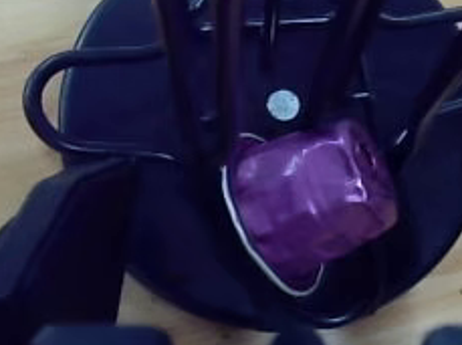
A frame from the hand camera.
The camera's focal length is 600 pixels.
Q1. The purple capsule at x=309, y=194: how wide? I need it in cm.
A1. 3.1 cm.

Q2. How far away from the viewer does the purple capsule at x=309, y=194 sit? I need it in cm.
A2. 11.4 cm.

